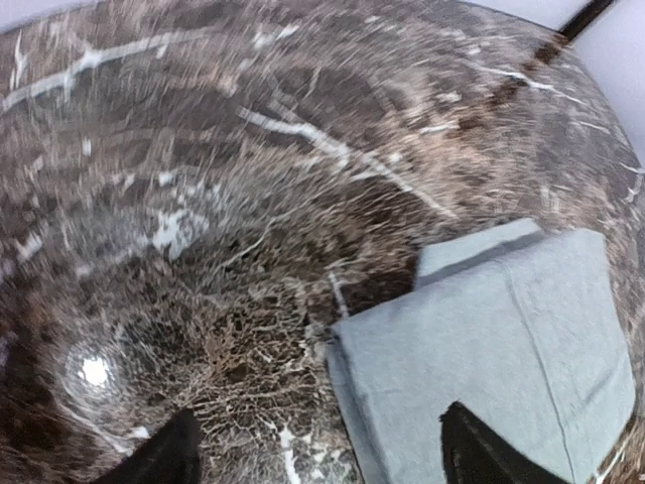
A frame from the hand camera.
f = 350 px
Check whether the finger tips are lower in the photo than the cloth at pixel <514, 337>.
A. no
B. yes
B. yes
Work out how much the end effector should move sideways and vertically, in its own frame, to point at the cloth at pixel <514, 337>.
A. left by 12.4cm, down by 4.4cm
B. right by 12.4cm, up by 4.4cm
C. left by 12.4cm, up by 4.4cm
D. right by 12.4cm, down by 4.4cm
D. right by 12.4cm, down by 4.4cm
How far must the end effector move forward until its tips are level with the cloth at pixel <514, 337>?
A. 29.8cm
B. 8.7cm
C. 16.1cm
B. 8.7cm
